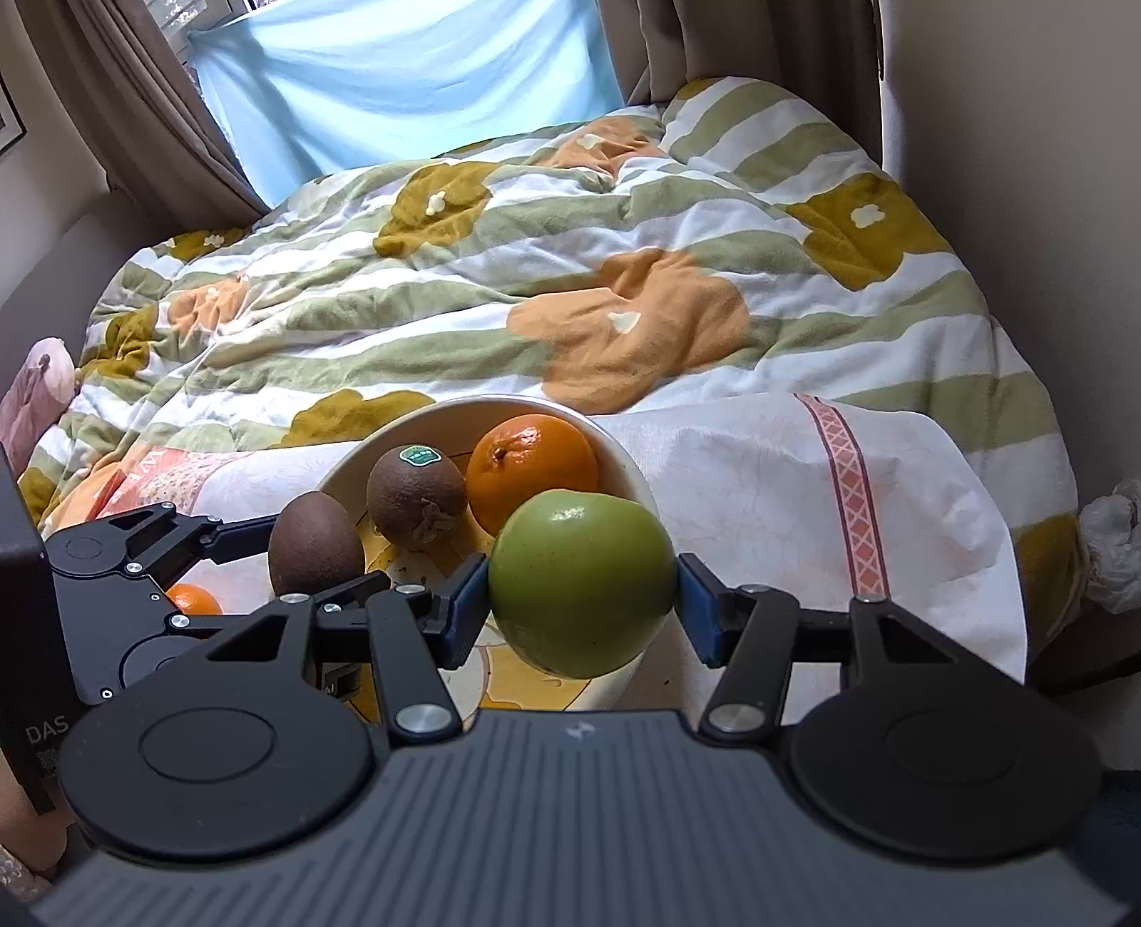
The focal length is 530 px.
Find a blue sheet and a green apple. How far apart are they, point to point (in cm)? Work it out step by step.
Blue sheet: pixel (314, 88), depth: about 109.3 cm
Green apple: pixel (584, 567), depth: about 11.5 cm
Gap across the image: about 122.1 cm
Depth gap = 109.3 - 11.5 = 97.8 cm
Total distance = sqrt(gap across the image^2 + depth gap^2) = sqrt(122.1^2 + 97.8^2) = 156.4 cm
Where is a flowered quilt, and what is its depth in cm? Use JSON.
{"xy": [714, 242], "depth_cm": 60.3}
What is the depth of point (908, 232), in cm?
53.2
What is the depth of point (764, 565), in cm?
22.1
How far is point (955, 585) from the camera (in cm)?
17.9
